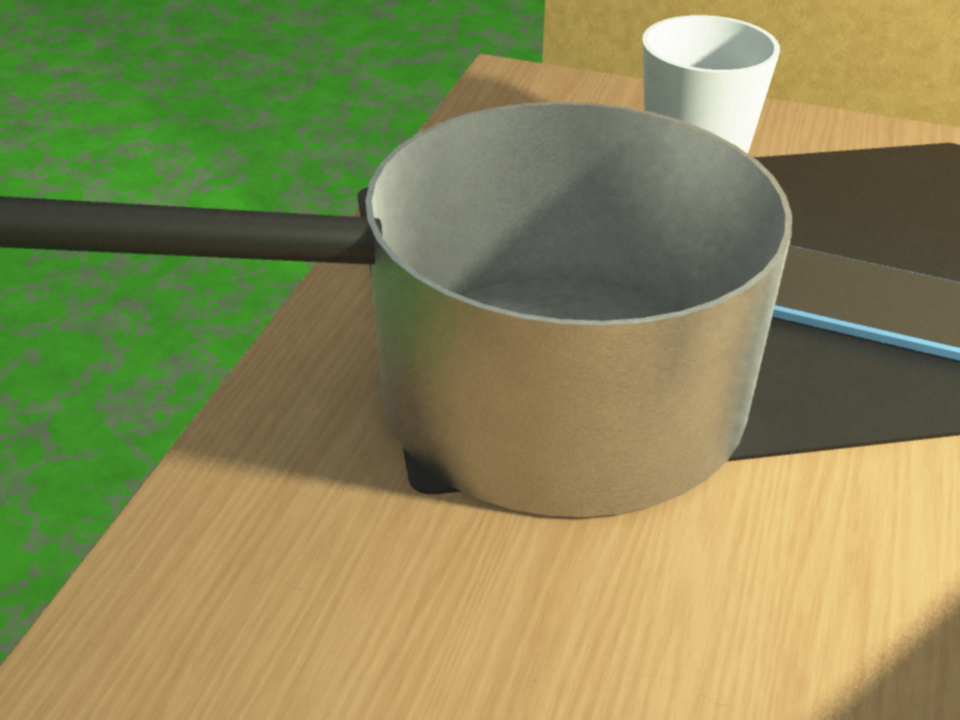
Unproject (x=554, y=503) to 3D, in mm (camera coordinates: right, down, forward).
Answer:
(35, 67, 565)

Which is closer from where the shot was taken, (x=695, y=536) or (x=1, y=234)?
(x=1, y=234)

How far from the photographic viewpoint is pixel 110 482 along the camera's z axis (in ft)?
5.046

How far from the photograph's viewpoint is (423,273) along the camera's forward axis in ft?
2.196

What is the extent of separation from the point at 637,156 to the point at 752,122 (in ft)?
0.419

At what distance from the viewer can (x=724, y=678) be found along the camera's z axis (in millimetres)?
503

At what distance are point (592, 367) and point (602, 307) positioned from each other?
0.188 meters

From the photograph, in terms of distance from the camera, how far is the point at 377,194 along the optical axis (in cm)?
58.9

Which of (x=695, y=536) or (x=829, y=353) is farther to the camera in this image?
(x=829, y=353)

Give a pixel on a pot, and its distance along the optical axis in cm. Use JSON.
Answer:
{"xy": [536, 250], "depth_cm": 70.4}

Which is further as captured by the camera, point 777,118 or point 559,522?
point 777,118

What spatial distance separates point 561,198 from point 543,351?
0.198 meters

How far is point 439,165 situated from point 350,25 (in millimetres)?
2124

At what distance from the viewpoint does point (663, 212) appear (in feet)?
2.197

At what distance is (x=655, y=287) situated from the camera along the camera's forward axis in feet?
2.293

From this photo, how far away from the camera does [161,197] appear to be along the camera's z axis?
6.824 feet

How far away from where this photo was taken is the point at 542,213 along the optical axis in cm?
69.0

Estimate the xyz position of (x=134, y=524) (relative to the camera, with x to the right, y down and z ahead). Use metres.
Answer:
(-0.161, 0.077, 0.567)
